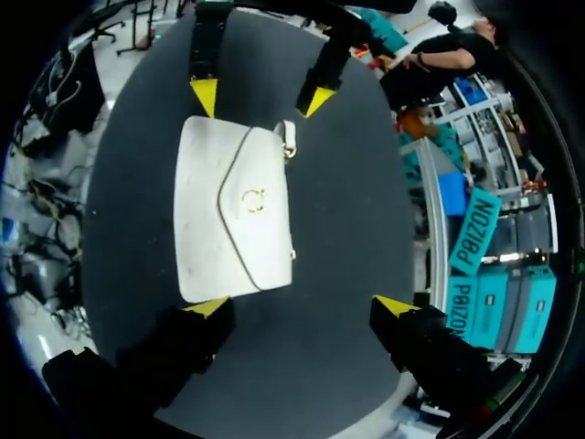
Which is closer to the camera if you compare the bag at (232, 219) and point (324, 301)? bag at (232, 219)
